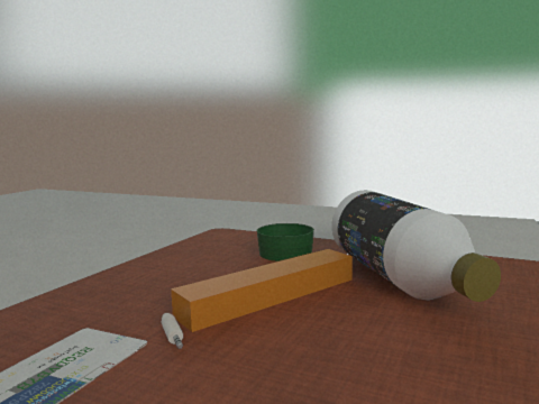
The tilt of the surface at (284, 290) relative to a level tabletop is 90°.
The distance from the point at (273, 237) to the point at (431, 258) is 17.4 cm.
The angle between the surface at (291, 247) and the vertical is 5°.
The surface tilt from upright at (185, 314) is 0°.
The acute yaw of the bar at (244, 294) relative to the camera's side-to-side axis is 36°.
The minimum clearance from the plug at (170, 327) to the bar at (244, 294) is 0.4 cm.
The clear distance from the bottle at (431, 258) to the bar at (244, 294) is 0.8 cm.
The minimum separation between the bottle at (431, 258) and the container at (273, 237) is 2.2 cm.
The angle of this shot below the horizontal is 10°.
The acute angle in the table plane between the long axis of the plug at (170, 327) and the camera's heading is 22°.
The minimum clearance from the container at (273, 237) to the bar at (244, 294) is 4.1 cm.
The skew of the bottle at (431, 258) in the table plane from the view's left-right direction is 75°.
